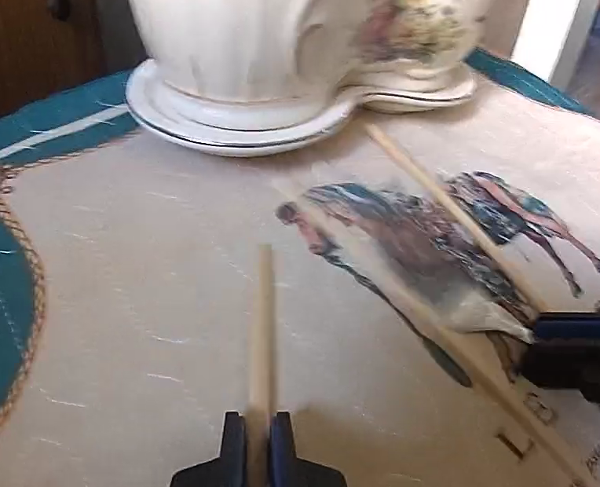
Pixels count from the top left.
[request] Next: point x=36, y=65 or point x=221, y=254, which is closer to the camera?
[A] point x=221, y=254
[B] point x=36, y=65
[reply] A
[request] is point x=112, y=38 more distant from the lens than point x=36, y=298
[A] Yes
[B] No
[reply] A
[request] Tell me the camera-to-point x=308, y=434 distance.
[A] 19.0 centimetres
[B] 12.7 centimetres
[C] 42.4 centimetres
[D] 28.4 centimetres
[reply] B
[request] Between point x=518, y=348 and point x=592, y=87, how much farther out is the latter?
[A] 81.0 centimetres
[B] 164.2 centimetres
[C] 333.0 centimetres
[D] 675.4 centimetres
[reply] B
